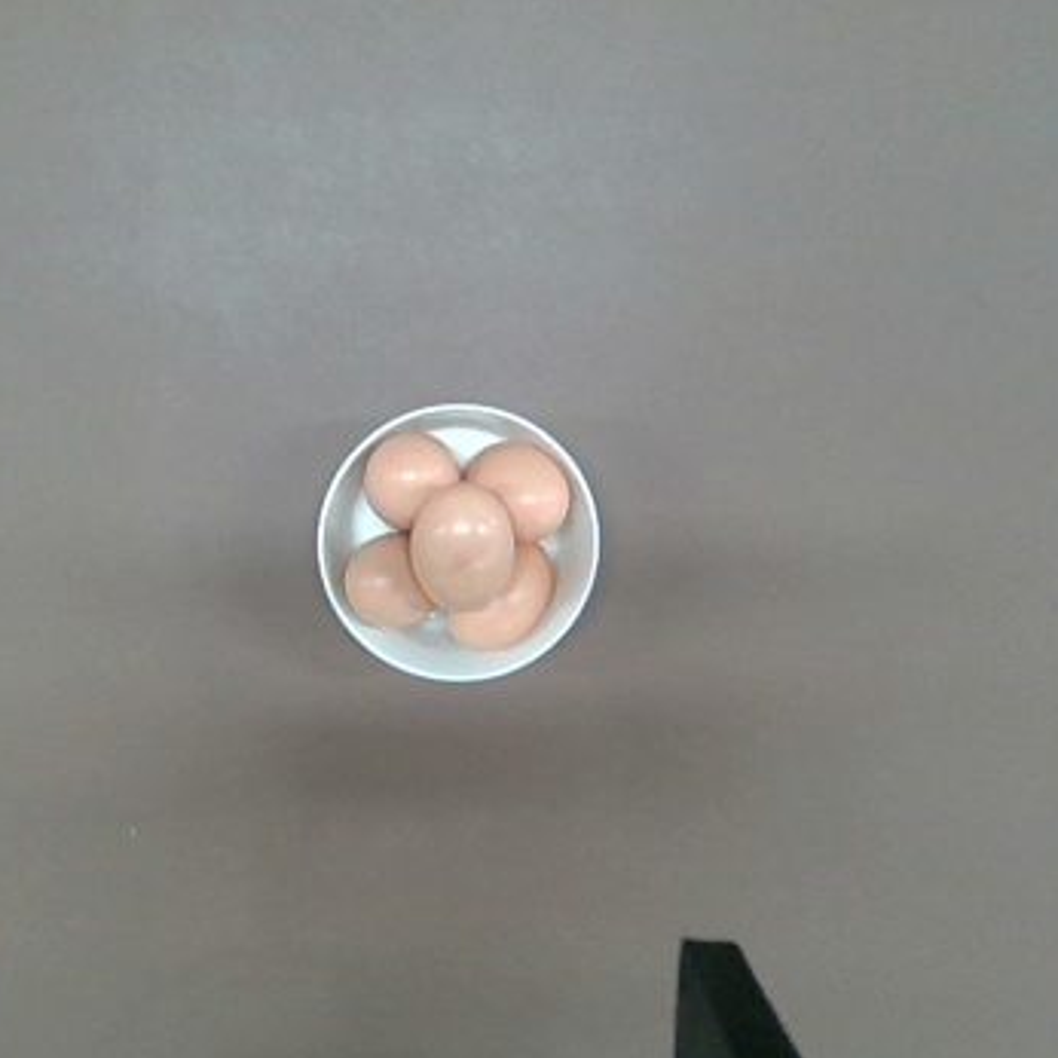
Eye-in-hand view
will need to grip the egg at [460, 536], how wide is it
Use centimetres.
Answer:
Probably around 4.3 centimetres.
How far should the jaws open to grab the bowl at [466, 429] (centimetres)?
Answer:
Something like 12.0 centimetres.
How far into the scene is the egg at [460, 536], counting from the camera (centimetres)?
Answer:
The depth is 48.1 centimetres.
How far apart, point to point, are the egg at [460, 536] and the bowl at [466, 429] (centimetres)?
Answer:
Estimated: 6.7 centimetres.
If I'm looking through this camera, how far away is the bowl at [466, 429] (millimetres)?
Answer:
I'd say 528 millimetres.
